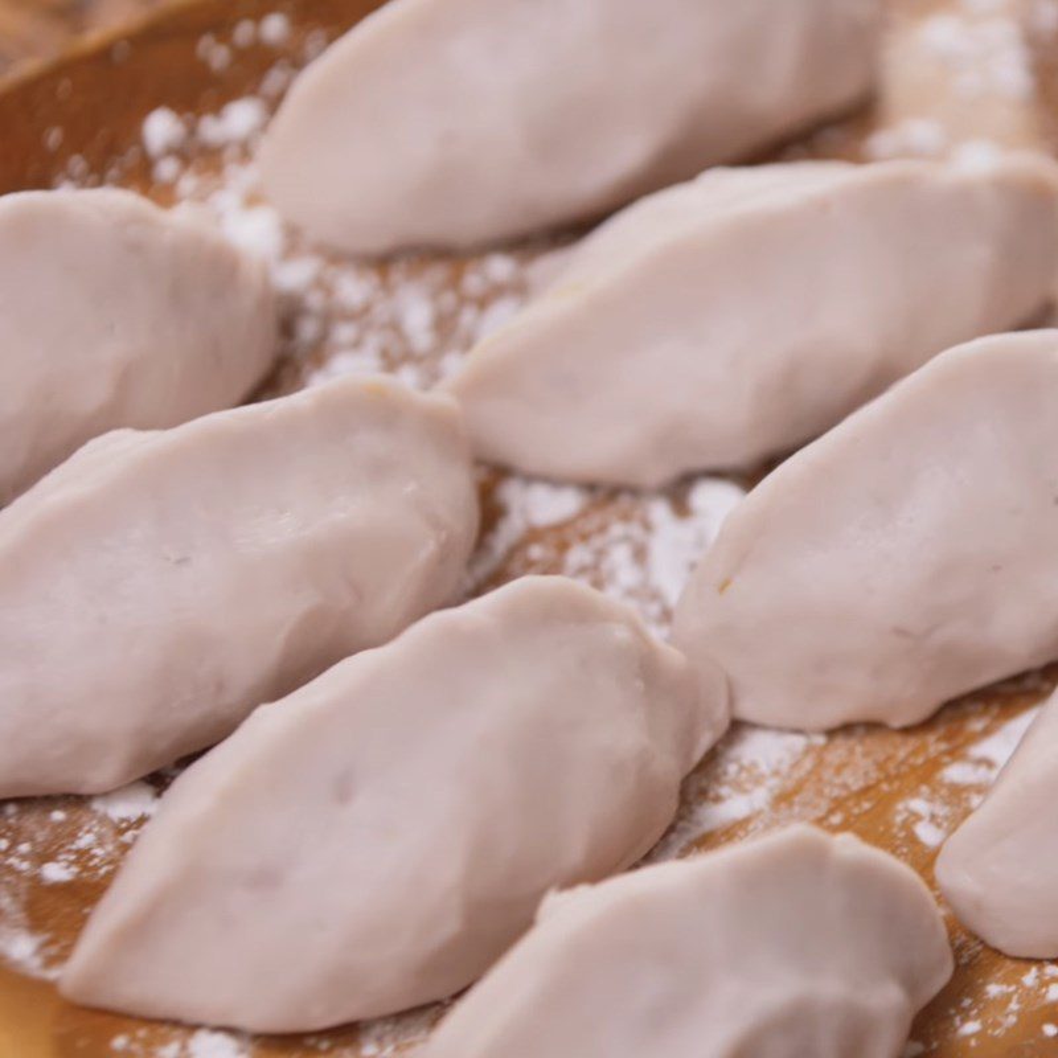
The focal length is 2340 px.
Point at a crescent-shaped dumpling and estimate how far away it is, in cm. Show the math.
Position in the image: (401, 815)
Edge pixels: (78, 1000), (681, 656)
Size in pixels = √((681 - 78)² + (1000 - 656)²) = 694 px
Physical size ≈ 8.5 cm
Distance = focal length × physical size / size in pixels = 2340 × 8.5 / 694 = 28.7 cm
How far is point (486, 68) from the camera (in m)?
0.361
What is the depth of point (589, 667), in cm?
30.0
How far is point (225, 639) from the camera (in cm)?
30.7
